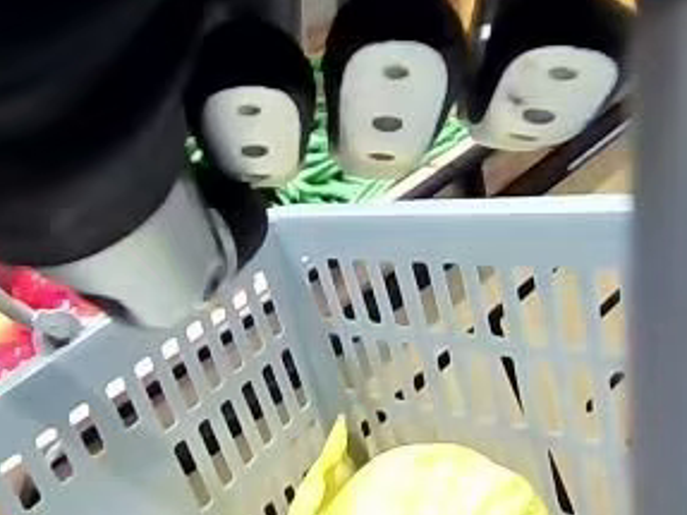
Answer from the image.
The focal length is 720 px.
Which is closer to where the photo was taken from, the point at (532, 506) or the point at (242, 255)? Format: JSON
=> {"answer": "point at (242, 255)"}
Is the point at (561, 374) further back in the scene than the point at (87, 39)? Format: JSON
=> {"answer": true}
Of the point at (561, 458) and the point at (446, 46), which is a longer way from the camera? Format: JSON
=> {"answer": "point at (561, 458)"}
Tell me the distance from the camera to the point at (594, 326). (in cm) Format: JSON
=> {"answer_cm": 27.4}
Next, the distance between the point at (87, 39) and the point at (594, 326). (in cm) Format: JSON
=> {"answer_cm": 24.5}
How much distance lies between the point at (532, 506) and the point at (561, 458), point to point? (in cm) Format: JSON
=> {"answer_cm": 2.2}
